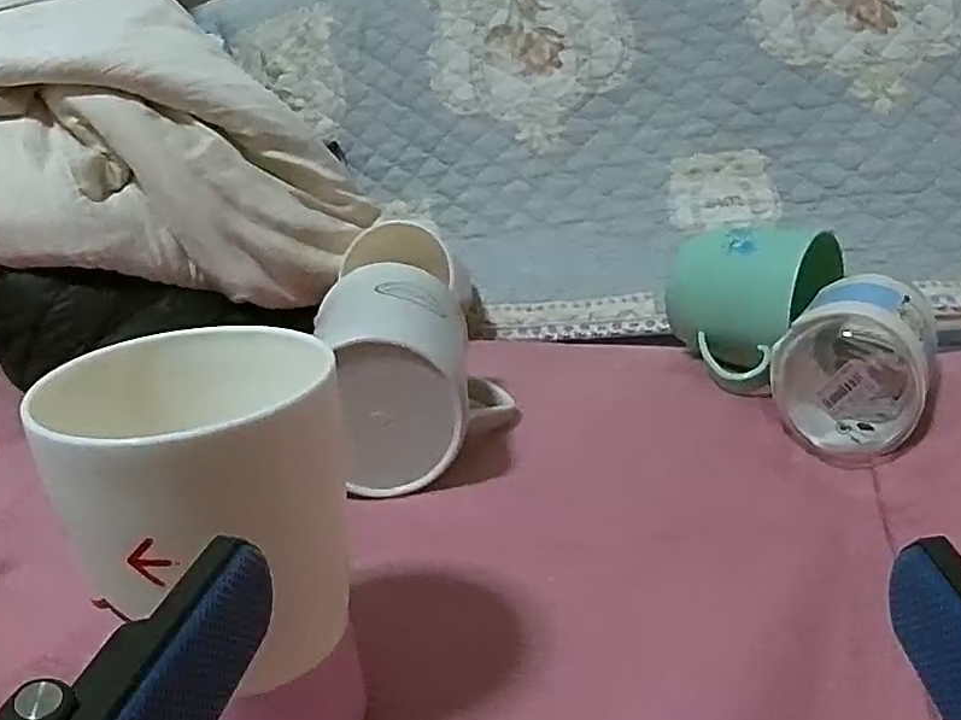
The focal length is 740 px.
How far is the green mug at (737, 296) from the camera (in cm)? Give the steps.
Real span ≈ 9.2 cm
Edges: (698, 354), (786, 227)
Apparent span = sqrt((786 - 698)^2 + (354 - 227)^2) = 155 px
Distance from the camera = focal length * real span / apparent span = 740 * 9.2 / 155 = 43.9 cm
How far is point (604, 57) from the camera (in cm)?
62.0
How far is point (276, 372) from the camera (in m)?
0.183
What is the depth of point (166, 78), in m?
0.457
